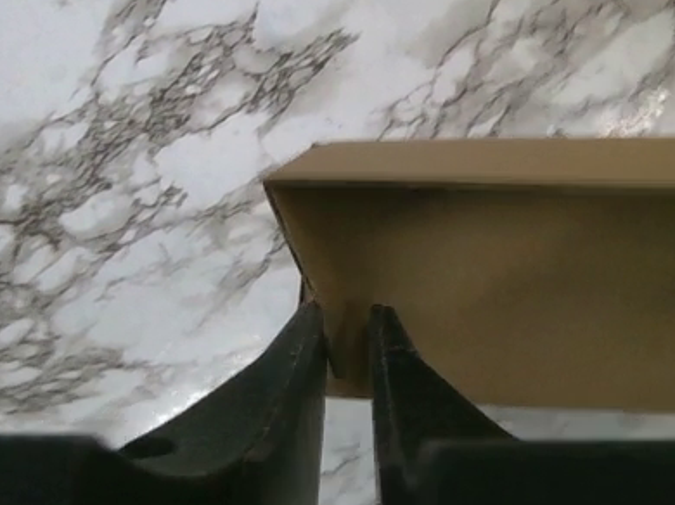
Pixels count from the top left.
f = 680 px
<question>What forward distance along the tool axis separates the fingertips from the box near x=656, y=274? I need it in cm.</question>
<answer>1.8 cm</answer>
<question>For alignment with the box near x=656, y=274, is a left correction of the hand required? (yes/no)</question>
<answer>no</answer>
